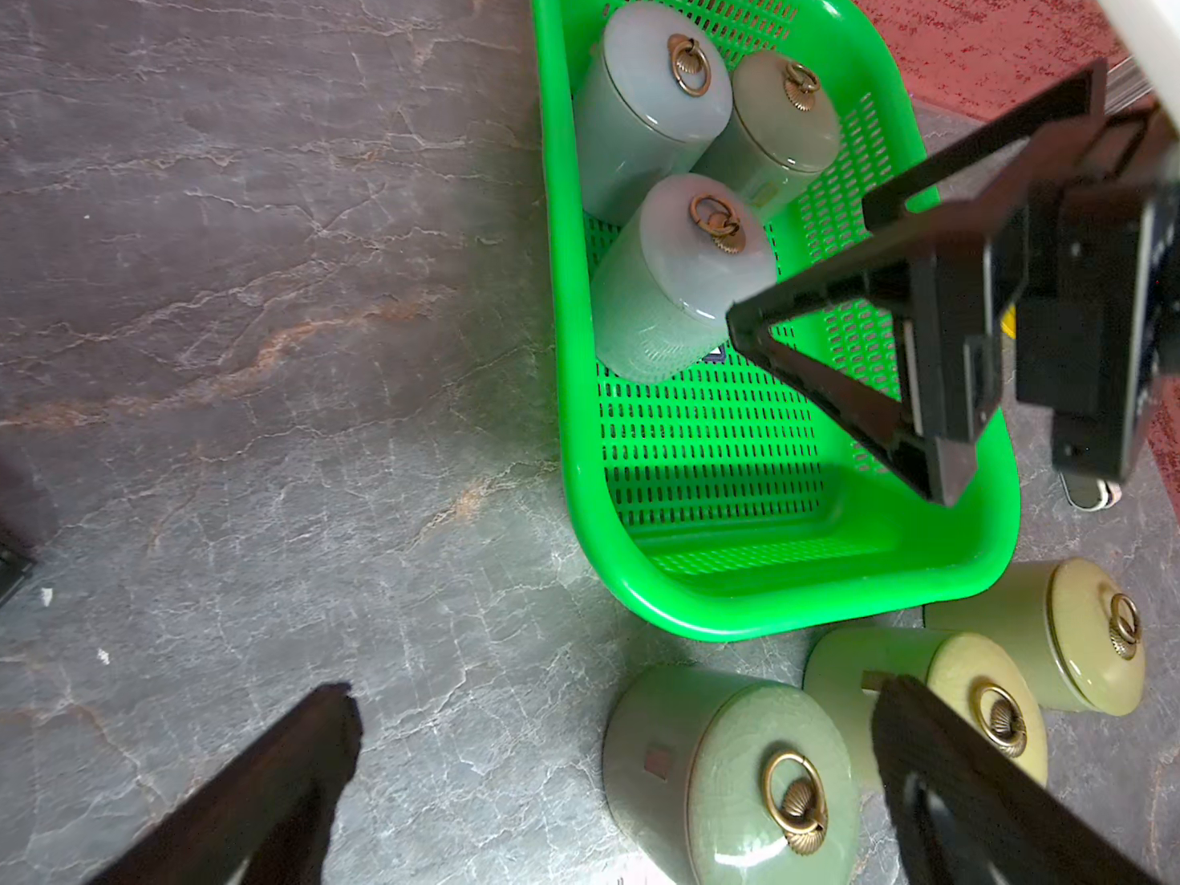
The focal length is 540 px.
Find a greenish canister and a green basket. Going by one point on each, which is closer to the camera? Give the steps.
Greenish canister: at (726, 762), depth ≈ 19.8 cm
Green basket: at (747, 529), depth ≈ 33.0 cm
Comparison: 19.8 < 33.0
Closer: greenish canister
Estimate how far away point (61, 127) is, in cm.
24.4
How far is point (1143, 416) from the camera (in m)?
0.121
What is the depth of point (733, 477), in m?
0.338
